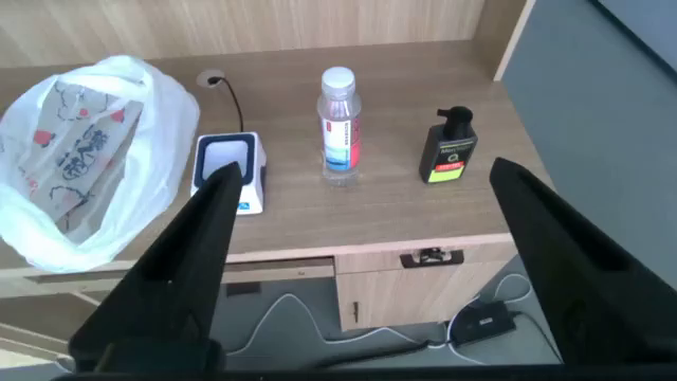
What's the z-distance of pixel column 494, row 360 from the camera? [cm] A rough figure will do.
approx. 109 centimetres
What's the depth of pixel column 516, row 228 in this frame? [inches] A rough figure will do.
approx. 4 inches
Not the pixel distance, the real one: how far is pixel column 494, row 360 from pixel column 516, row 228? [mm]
approx. 1219 millimetres
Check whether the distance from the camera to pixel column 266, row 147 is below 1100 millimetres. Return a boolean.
true
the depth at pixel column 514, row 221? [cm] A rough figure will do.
approx. 11 centimetres
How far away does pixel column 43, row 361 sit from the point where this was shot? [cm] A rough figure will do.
approx. 92 centimetres
